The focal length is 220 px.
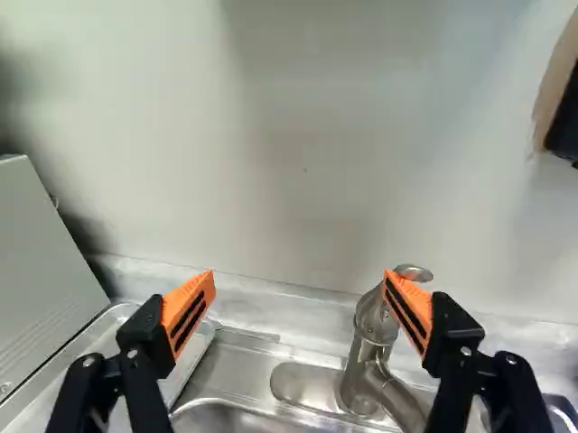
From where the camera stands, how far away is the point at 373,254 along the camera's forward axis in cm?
31.7

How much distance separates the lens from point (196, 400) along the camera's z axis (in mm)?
313

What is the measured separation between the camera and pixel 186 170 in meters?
0.32

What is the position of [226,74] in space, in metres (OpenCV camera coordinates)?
(-0.081, -0.173, 0.243)

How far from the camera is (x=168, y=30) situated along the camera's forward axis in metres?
0.23

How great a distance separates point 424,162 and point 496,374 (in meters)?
0.21

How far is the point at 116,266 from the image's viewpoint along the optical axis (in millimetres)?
434

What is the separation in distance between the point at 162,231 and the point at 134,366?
1.120 feet

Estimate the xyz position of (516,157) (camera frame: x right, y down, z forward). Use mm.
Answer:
(231, -73, 221)

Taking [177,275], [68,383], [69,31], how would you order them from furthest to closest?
[177,275] > [69,31] > [68,383]

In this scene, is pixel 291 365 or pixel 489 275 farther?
pixel 291 365

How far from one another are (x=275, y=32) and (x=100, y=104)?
0.870ft

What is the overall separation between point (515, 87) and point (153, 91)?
39.7 cm

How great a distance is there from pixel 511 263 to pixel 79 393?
421 mm

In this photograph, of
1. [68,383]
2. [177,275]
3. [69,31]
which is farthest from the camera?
[177,275]

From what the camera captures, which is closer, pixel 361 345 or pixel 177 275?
pixel 361 345

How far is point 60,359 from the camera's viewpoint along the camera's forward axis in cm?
33.5

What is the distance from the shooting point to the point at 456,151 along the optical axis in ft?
0.76

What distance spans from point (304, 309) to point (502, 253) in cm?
29.2

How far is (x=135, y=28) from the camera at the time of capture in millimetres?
237

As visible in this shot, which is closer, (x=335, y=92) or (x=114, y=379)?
(x=114, y=379)

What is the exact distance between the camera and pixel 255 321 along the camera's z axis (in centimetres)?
40.7

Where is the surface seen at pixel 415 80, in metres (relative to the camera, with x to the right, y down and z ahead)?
(0.117, -0.144, 0.210)
